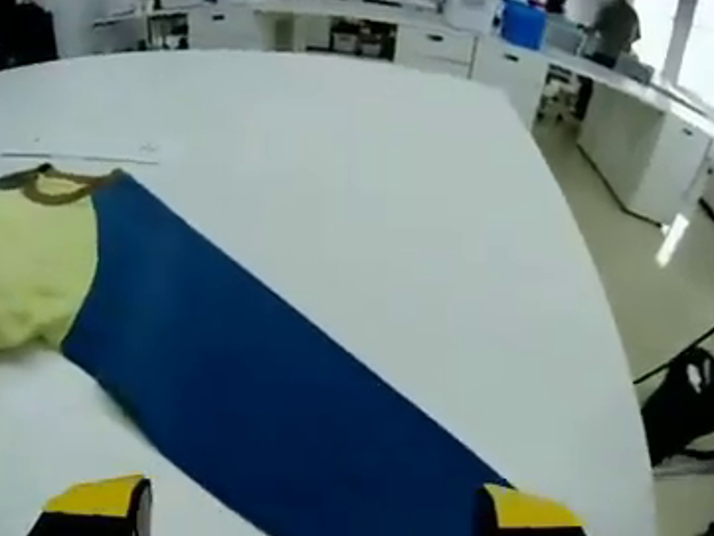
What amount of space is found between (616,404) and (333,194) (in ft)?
0.97

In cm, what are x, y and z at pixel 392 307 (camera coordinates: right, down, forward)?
(2.4, 2.6, 28.0)

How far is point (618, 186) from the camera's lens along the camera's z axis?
237.4 cm

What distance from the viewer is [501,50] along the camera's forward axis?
6.128ft

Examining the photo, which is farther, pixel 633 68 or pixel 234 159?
pixel 633 68

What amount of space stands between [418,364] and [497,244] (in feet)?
0.54

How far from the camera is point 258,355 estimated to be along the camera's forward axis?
23.0cm

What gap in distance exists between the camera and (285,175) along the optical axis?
0.41 m

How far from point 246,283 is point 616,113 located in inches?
121.71

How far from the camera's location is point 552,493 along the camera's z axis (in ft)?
0.61

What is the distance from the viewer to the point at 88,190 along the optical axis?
345 mm

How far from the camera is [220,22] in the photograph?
1.97 m

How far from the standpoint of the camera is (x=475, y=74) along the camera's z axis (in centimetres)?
197.8

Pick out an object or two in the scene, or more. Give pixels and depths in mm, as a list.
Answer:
- blue sleeve (246,376): 216 mm
- collar (58,188): 345 mm
- thin white strip (78,153): 416 mm

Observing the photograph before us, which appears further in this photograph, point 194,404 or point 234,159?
point 234,159

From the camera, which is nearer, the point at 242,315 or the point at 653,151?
the point at 242,315

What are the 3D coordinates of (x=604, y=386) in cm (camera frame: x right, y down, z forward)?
(17.5, 7.8, 24.8)

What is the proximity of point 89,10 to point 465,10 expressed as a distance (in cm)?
240.1
